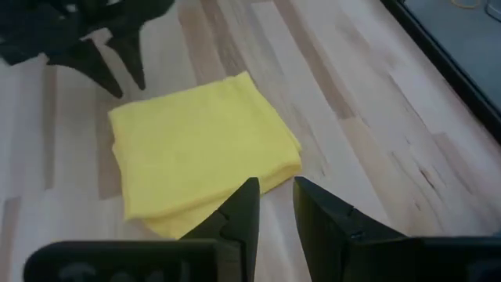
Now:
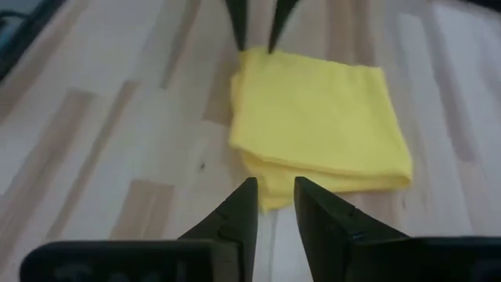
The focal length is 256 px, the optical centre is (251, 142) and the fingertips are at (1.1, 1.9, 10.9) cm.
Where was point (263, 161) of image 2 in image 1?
[166, 215]
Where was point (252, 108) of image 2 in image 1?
[137, 170]
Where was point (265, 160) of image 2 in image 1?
[167, 214]
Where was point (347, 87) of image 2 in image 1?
[222, 103]
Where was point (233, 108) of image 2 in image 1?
[121, 176]
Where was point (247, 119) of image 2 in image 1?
[136, 183]
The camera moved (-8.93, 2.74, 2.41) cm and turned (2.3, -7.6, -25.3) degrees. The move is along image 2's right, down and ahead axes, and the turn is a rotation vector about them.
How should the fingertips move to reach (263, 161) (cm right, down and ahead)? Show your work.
In image 1: (166, 215)
Lens distortion: small
With the camera's turn undone = (166, 215) rotated by (-2.3, 7.6, 25.3) degrees = (177, 188)
Shift in x = 177 − 263 = -86 px
Pixels from centre = 177 − 251 = -74 px
Depth = (focal length × move right − pixels from centre × move ahead) / shift = (256 × (-8.93) − (-74) × 2.41) / (-86) = (-2286.08 − (-178.34)) / (-86) = -2107.74 / (-86) = 24.5 cm
Right of the camera = (x − centre x) × depth / focal length = (263 − 251) × 24.5 / 256 = 1.1 cm
Down from the camera = (y − centre y) × depth / focal length = (161 − 142) × 24.5 / 256 = 1.8 cm
From the fingertips = (right, down, depth) − fingertips = (1.1, 1.8, 24.5) − (1.1, 1.9, 10.9) = (0.0, -0.1, 13.6) cm
Would closing now pinch that exact spot? no
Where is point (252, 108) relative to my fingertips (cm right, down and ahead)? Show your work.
In image 1: (137, 170)
Lens distortion: small
With the camera's turn undone = (137, 170) rotated by (-2.3, 7.6, 25.3) degrees = (171, 137)
Shift in x = 171 − 252 = -81 px
Pixels from centre = 171 − 251 = -80 px
Depth = (focal length × move right − pixels from centre × move ahead) / shift = (256 × (-8.93) − (-80) × 2.41) / (-81) = (-2286.08 − (-192.8)) / (-81) = -2093.28 / (-81) = 25.8 cm
Right of the camera = (x − centre x) × depth / focal length = (252 − 251) × 25.8 / 256 = 0.1 cm
Down from the camera = (y − centre y) × depth / focal length = (108 − 142) × 25.8 / 256 = -3.4 cm
From the fingertips = (right, down, depth) − fingertips = (0.1, -3.4, 25.8) − (1.1, 1.9, 10.9) = (-1.0, -5.3, 14.9) cm
Would closing now pinch that exact spot? no
